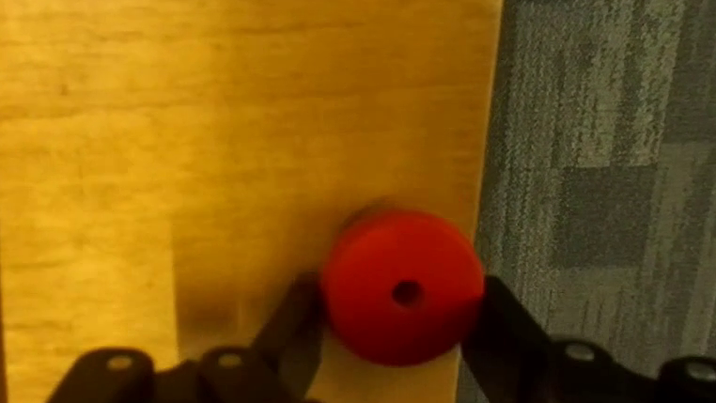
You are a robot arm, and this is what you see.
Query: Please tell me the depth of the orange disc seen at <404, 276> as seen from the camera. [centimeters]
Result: 15 cm
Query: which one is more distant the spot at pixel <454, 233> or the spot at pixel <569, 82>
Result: the spot at pixel <569, 82>
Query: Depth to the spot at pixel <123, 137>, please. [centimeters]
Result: 15 cm
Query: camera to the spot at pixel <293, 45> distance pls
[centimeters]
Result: 15 cm
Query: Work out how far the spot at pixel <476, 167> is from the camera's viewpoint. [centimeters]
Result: 17 cm
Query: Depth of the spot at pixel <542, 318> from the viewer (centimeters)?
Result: 121 cm
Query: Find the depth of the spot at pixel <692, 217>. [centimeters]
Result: 120 cm
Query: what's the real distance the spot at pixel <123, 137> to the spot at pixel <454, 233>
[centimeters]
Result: 8 cm
